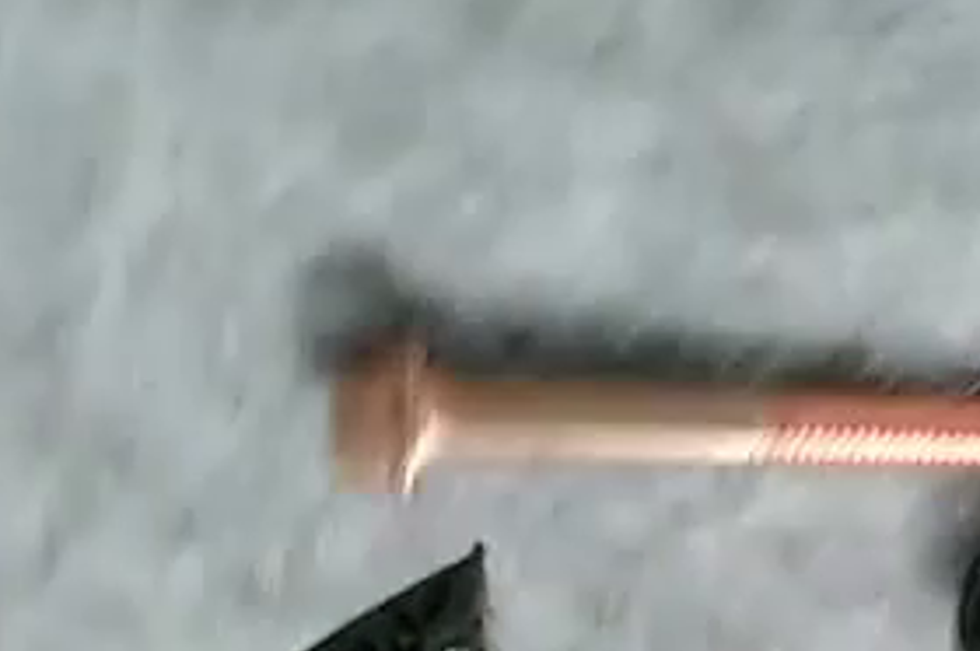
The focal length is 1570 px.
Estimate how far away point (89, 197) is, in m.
0.18
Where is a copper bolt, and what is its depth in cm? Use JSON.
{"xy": [411, 414], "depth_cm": 18.2}
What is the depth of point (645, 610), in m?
0.20
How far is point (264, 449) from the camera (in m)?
0.19
